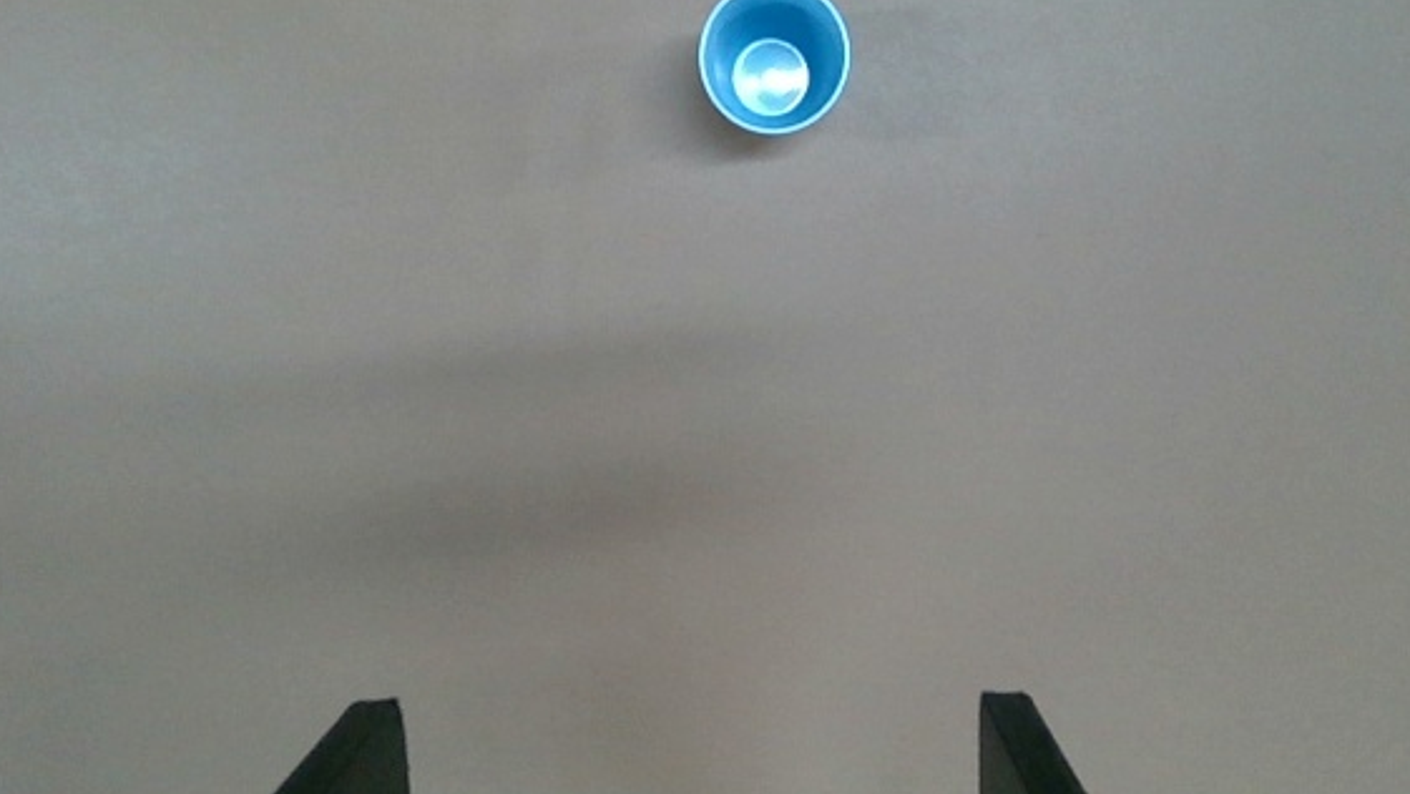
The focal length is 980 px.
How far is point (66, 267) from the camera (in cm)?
63.1
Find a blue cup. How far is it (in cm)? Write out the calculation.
Pixel: (777, 51)
Opposite edges: (699, 56), (848, 56)
Size in pixels = 848 − 699 = 149 px
True size ≈ 8.6 cm
Depth = focal length × true size / size in pixels = 980 × 8.6 / 149 = 56.6 cm
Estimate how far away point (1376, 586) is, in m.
0.664
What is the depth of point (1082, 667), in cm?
67.6
